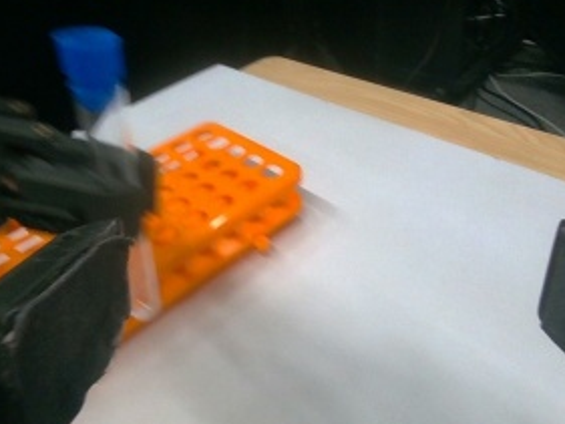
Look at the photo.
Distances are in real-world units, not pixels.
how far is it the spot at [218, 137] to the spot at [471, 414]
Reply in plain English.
Roughly 27cm in a straight line.
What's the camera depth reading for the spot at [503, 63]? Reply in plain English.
Close to 184cm.
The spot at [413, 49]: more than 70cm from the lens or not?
yes
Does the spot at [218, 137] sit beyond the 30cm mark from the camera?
yes
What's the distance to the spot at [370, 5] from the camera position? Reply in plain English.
143cm or so.
